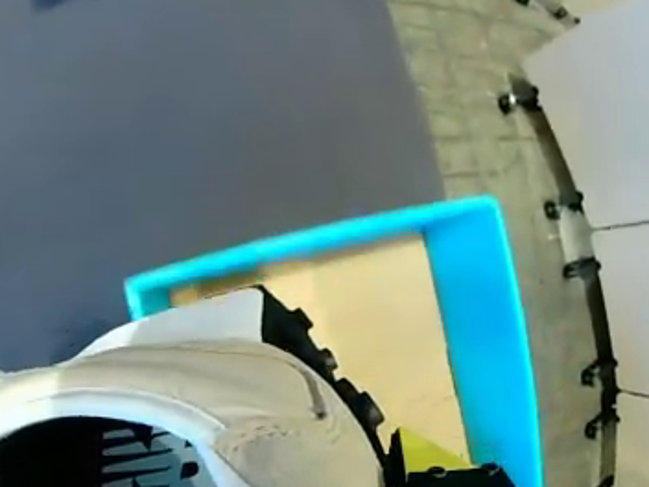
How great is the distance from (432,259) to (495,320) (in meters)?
0.12

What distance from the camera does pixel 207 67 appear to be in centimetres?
40.7

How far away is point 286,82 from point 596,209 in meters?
1.49

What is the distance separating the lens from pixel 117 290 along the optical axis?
35.8cm

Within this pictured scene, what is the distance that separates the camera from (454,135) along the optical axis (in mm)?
1385

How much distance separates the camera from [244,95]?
0.41 meters

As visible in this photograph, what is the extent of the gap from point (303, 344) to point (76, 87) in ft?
1.43

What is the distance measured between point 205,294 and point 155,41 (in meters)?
0.31

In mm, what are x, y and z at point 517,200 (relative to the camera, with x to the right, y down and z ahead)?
(773, -193, 1436)

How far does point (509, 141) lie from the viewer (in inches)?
57.54

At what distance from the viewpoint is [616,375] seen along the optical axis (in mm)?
1397

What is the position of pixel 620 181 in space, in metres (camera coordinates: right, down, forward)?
(1.129, -0.279, 1.177)

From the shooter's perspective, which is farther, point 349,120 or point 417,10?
point 417,10

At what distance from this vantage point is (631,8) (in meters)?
0.82

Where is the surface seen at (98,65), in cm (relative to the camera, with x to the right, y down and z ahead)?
(-27.4, -21.8, 37.4)

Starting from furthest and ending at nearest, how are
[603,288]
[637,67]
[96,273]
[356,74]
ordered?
[603,288], [637,67], [356,74], [96,273]

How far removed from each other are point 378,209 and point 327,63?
194 mm

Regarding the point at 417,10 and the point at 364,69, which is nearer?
the point at 364,69

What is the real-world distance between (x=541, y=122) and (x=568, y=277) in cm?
72.7

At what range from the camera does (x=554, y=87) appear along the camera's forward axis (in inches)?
52.11

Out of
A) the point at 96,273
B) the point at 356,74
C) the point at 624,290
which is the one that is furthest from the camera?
the point at 624,290

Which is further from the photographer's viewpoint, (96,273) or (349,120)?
(349,120)

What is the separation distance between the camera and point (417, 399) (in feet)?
1.37
